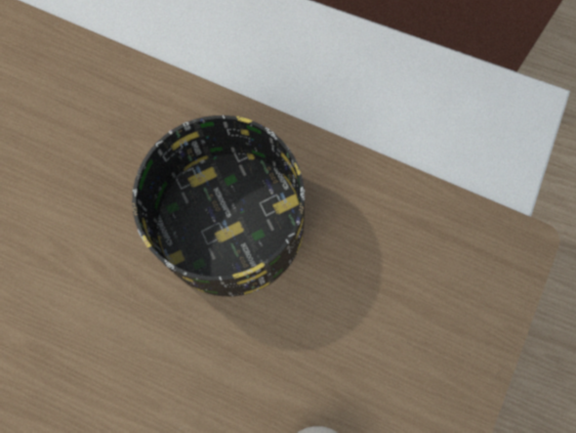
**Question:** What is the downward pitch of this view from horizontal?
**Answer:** 75°

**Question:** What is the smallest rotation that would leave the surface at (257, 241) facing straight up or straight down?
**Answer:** 0°

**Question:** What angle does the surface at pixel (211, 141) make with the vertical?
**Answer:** 0°

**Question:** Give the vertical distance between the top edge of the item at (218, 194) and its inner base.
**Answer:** 0.08 metres

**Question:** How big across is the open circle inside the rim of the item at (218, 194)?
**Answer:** 0.12 metres

